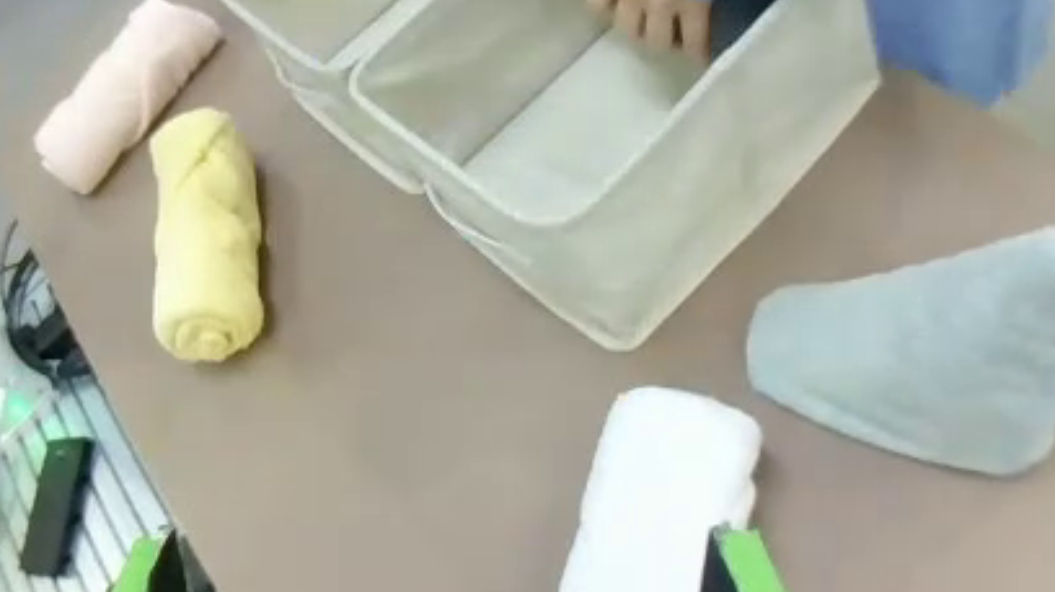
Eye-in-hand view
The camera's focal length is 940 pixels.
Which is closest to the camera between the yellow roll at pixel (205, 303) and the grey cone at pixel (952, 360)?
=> The grey cone.
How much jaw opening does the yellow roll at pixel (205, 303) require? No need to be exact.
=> Roughly 8 cm.
